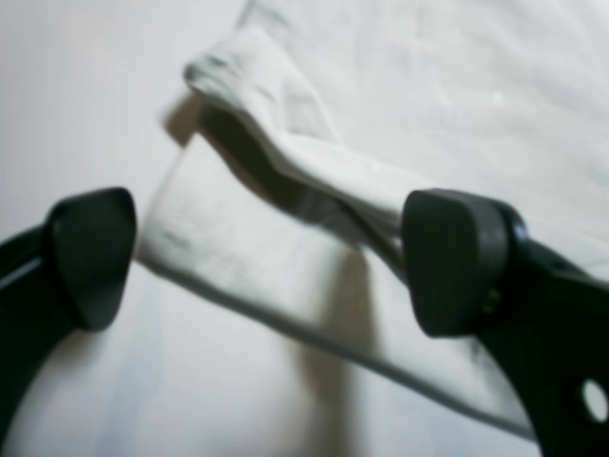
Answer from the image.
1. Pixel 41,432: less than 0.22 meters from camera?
yes
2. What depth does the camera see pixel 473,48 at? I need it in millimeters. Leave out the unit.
169
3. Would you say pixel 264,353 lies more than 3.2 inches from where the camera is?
yes
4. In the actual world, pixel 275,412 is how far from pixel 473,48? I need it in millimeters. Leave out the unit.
187
